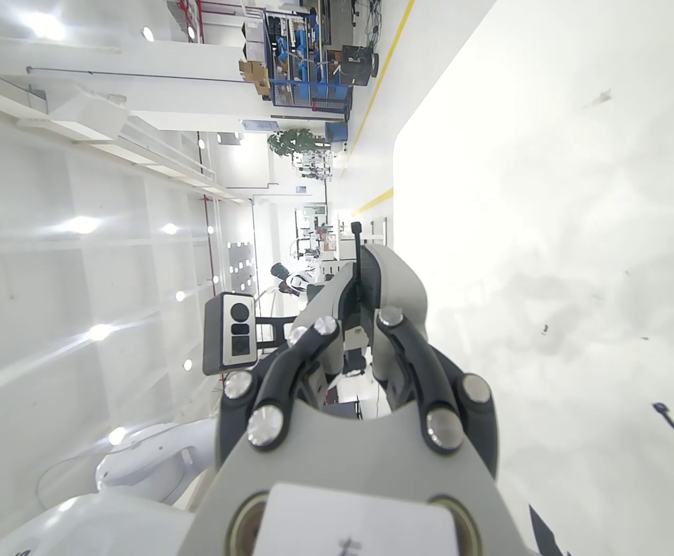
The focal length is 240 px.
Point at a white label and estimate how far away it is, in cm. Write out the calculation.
Location: (305, 520)
Endpoints: (263, 519), (452, 519)
Span in the image = 452 - 263 = 189 px
Physical span ~ 3.7 cm
Depth = focal length * physical span / span in the image = 240 * 3.7 / 189 = 4.7 cm
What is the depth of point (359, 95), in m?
3.864
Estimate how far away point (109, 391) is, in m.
3.758
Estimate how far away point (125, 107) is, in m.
3.813
